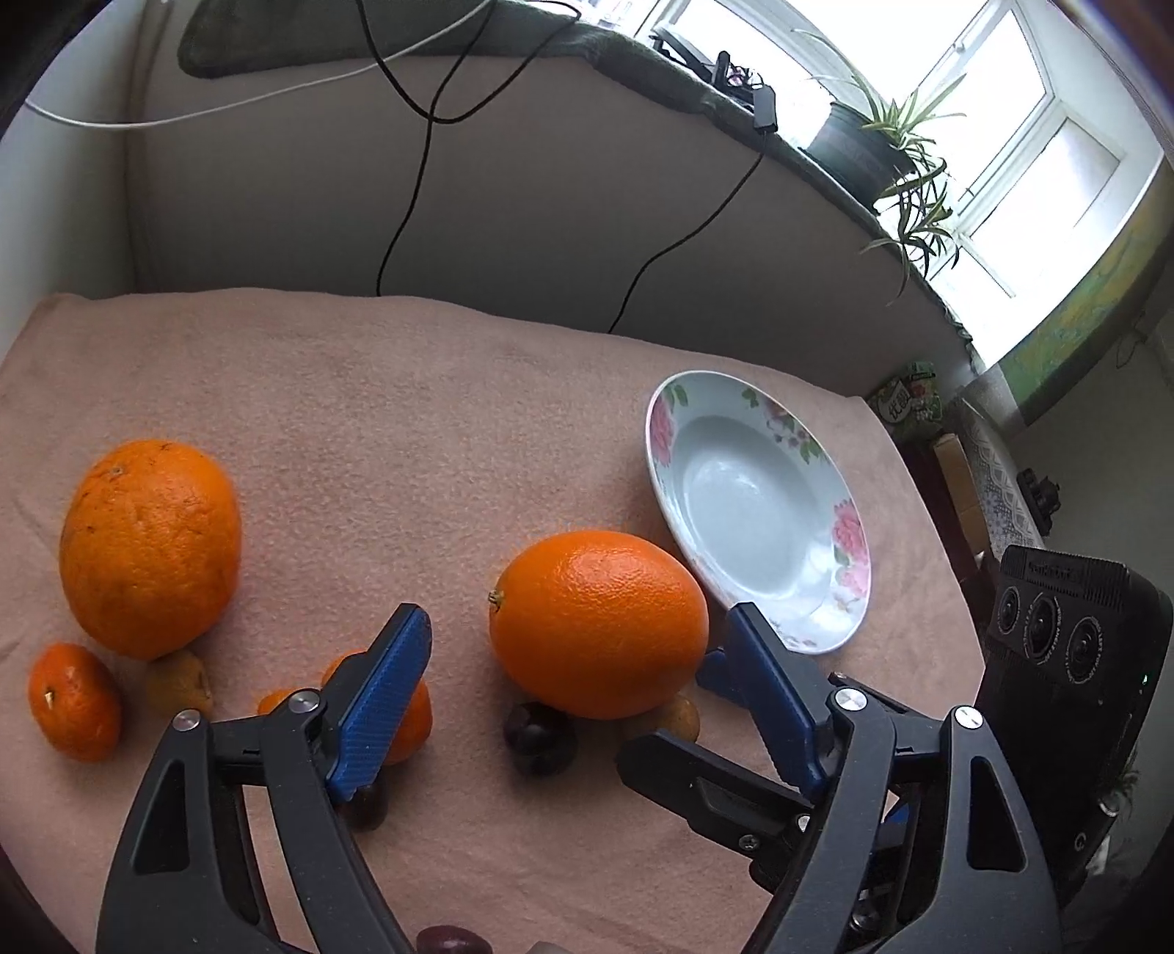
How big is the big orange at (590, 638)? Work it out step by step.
Actual span ≈ 6.1 cm
Edges: (559, 710), (637, 536)
Span in the image = √((637 − 559)² + (710 − 536)²) = 191 px
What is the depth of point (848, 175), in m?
0.397
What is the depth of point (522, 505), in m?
0.196
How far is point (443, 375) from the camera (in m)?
0.212
